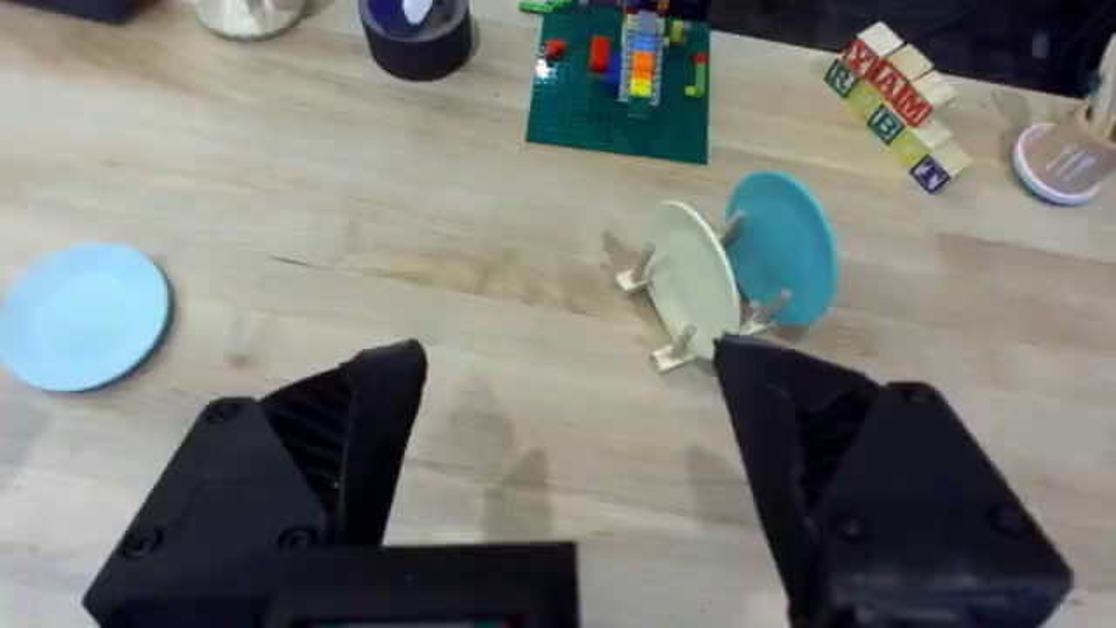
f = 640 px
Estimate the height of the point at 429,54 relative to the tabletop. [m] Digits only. 0.03
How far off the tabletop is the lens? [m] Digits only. 0.47
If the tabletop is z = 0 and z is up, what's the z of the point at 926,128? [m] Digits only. 0.03
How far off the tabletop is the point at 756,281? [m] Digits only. 0.03
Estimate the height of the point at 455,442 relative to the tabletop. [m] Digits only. 0.00
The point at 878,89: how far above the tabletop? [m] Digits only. 0.03
